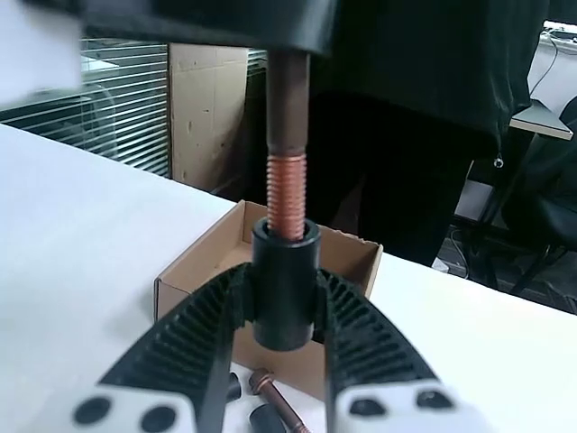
the black sleeve at column 284, row 257 depth (from camera): 12 cm
the spot at pixel column 18, row 332 depth (from camera): 30 cm
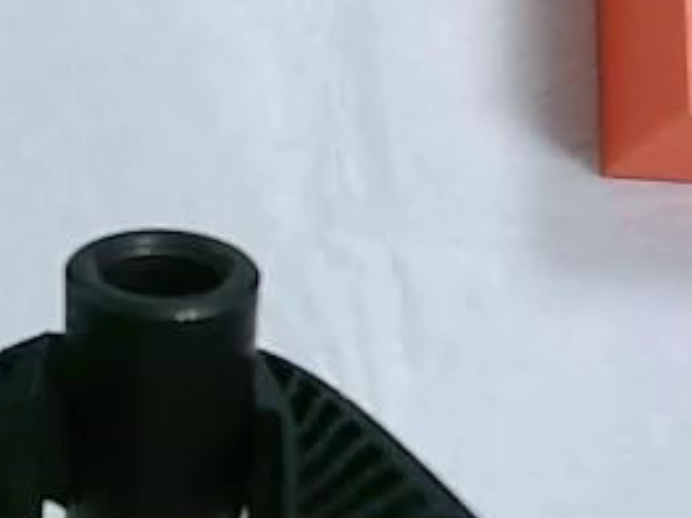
the spot at pixel column 459, row 424 depth (from camera): 29 cm
the spot at pixel column 367, row 114 depth (from camera): 30 cm
